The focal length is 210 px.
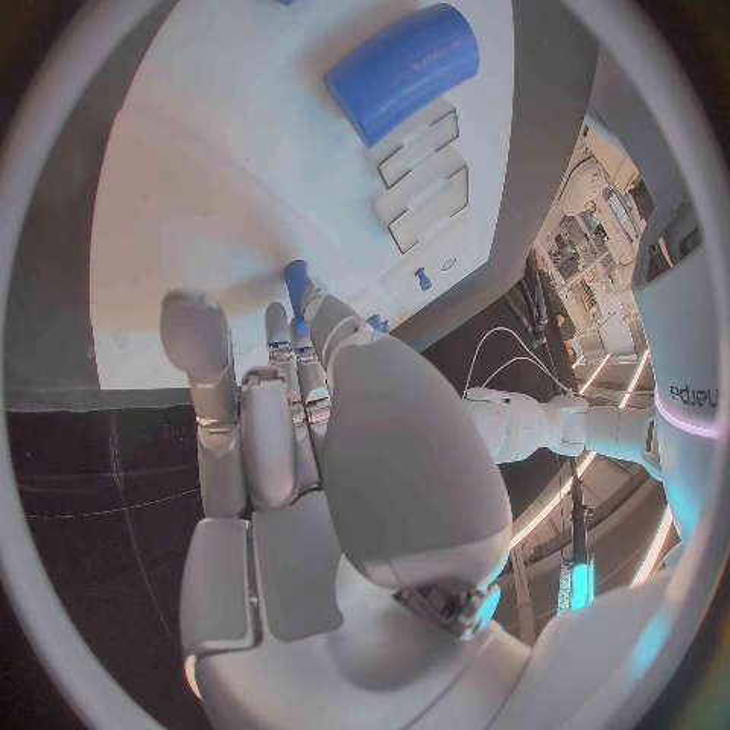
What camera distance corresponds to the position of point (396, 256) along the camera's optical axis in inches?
7.55

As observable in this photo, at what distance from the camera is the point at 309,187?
10.2cm

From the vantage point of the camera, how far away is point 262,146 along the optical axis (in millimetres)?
71

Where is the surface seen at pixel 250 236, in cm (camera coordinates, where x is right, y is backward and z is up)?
(-6.7, -10.9, 6.4)

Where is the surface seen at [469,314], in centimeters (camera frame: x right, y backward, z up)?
(35.6, -59.2, 12.7)

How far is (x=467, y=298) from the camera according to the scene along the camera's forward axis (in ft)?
1.439

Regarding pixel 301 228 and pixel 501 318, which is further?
pixel 501 318

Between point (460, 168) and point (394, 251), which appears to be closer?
point (460, 168)

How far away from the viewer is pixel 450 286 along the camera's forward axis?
1.058 feet

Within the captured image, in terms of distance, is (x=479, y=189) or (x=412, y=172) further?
(x=479, y=189)

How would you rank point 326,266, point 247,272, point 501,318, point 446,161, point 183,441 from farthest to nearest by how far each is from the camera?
1. point 501,318
2. point 183,441
3. point 326,266
4. point 247,272
5. point 446,161

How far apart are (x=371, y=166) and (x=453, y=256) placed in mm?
171

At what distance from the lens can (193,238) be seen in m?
0.087

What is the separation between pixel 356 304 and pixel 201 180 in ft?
0.611

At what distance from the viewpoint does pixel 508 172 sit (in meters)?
0.137

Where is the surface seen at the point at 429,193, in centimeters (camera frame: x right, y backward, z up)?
(4.9, -11.8, 9.3)

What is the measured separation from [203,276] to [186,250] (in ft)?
0.073

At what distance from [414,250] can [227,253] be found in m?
0.166

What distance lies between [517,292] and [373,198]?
0.797 metres

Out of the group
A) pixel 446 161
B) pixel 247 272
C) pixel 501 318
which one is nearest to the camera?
pixel 446 161

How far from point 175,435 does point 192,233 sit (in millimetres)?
715

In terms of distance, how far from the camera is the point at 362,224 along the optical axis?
0.469 ft

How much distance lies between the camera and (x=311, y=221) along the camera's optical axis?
0.401 ft
